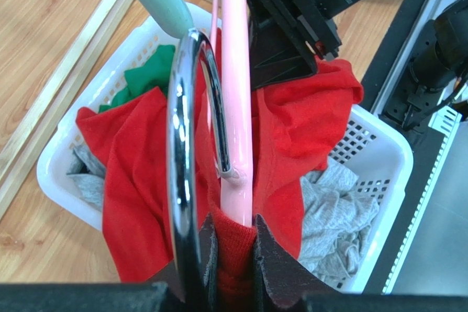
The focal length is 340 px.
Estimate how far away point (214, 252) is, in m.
0.100
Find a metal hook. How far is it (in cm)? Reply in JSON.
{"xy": [182, 160], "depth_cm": 6.4}
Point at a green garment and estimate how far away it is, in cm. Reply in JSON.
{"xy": [147, 77], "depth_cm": 35.4}
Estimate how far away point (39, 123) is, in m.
0.401
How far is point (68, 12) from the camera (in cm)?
47.7
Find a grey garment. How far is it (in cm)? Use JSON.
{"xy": [340, 209], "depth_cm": 35.5}
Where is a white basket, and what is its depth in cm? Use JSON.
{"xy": [372, 150], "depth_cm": 42.1}
